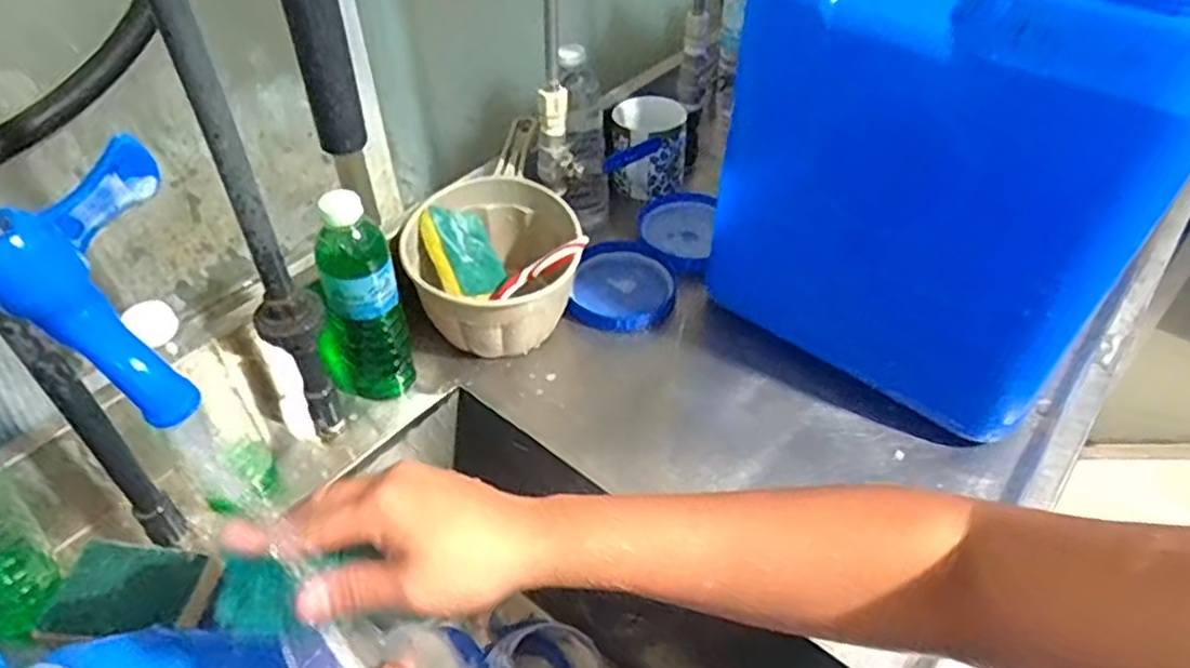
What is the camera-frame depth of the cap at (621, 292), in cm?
79.3
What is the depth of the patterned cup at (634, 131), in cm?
89.2
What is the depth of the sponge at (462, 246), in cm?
74.5
